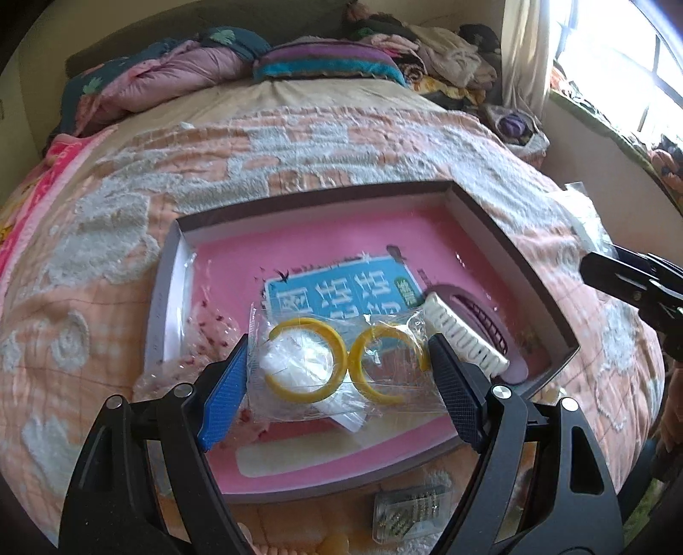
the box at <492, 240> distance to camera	23.3 centimetres
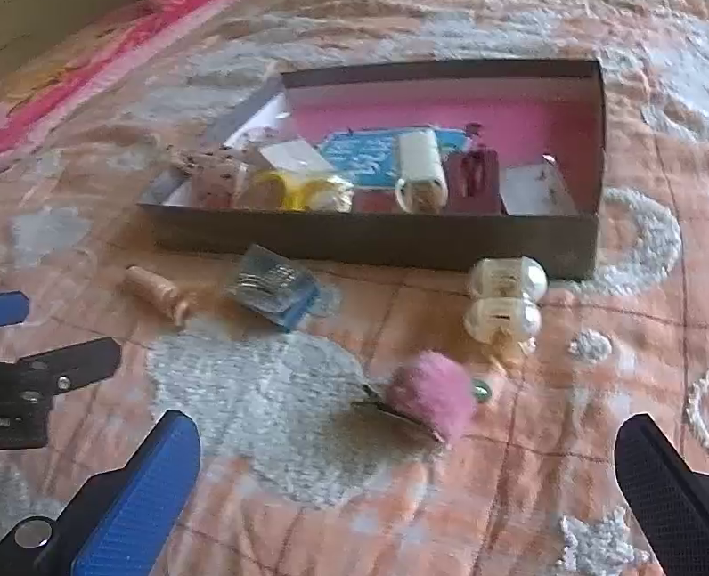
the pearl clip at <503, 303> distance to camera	23.8 centimetres
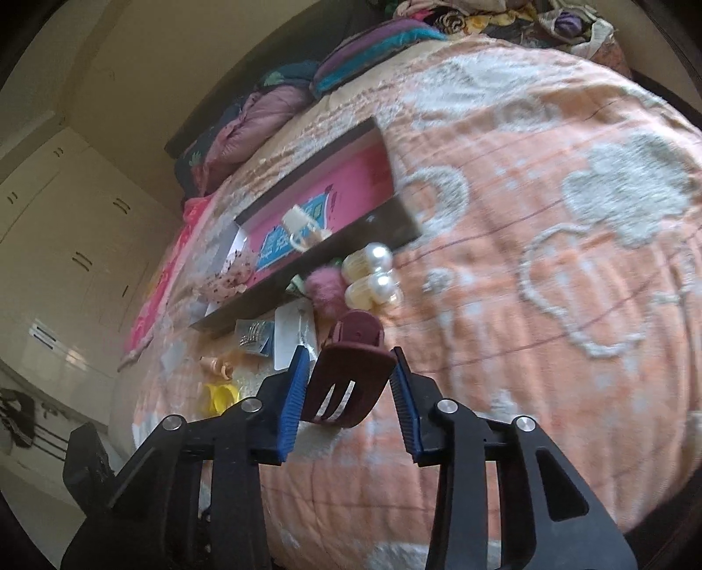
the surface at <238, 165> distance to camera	126.0 centimetres
